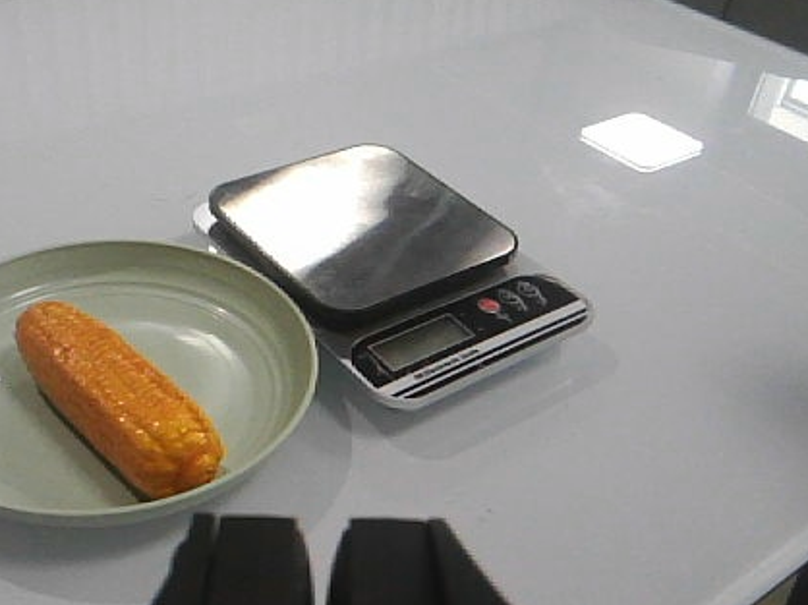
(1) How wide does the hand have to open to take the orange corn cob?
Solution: 42 millimeters
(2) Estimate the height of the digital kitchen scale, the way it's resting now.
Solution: 42 millimeters
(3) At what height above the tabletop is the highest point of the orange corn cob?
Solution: 50 millimeters
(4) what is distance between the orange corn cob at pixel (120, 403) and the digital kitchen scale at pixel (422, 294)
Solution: 174 millimeters
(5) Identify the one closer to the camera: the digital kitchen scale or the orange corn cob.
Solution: the orange corn cob
